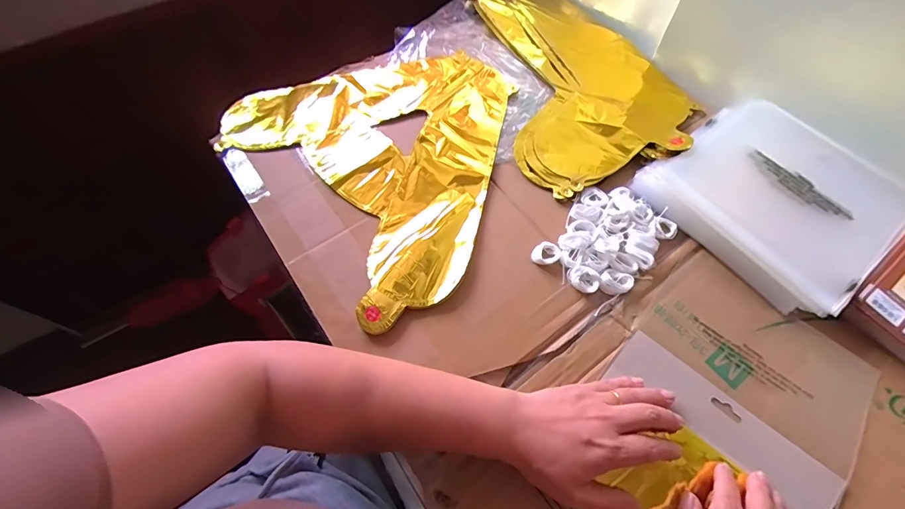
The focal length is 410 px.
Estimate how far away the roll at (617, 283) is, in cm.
41.9
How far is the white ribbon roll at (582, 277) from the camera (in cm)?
41.9
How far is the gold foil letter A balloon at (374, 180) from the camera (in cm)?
51.4
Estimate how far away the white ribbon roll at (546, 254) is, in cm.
43.6
